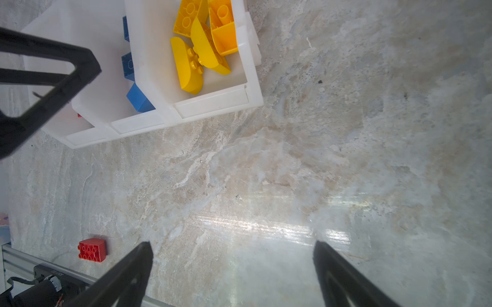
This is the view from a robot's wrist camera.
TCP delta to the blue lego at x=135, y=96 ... left 13.9cm, then up 4.3cm, then forward 19.9cm
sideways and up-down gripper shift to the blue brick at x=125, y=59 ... left 16.4cm, then up 8.9cm
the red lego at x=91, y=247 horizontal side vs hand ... left
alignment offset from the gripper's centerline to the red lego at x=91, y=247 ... left 27.2cm, then down 21.7cm
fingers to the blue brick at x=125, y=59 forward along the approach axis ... 24.0cm
